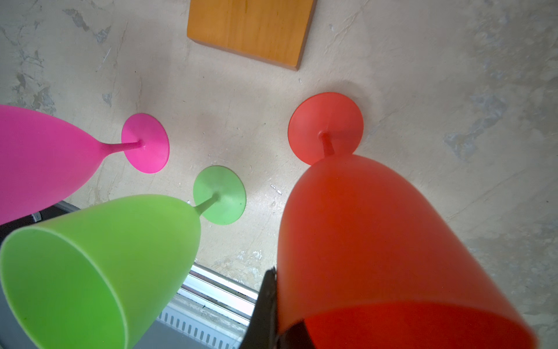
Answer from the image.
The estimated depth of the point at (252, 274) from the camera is 27 centimetres.
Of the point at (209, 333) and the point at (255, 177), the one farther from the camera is the point at (209, 333).
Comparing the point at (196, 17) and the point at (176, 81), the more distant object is the point at (176, 81).
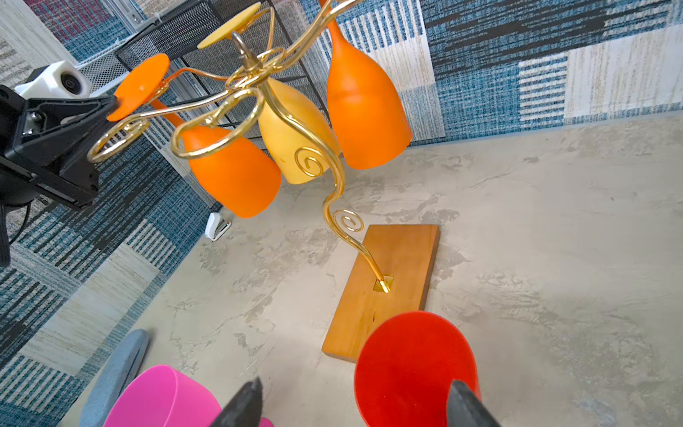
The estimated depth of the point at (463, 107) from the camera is 60 centimetres.
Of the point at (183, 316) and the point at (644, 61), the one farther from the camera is the point at (183, 316).
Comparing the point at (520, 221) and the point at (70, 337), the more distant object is the point at (70, 337).
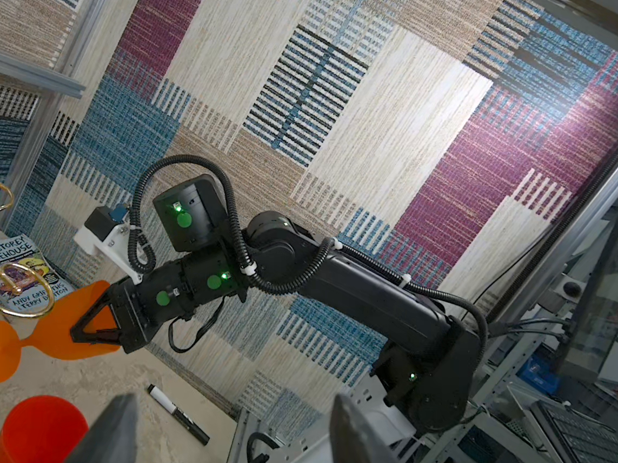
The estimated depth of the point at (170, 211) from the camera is 36 centimetres.
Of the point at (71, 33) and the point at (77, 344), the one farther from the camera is the point at (71, 33).
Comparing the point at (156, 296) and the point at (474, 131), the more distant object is the point at (474, 131).
